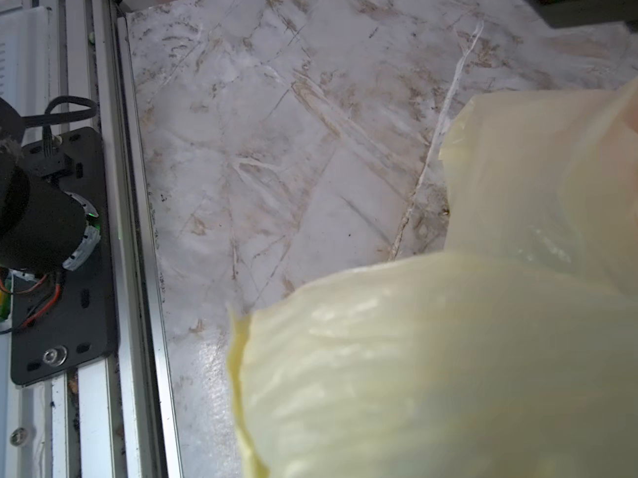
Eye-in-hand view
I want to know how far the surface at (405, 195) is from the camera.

10.9 inches

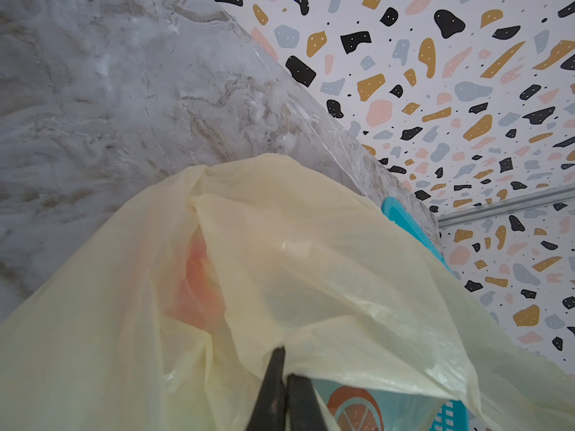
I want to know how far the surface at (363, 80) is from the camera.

17.3 inches

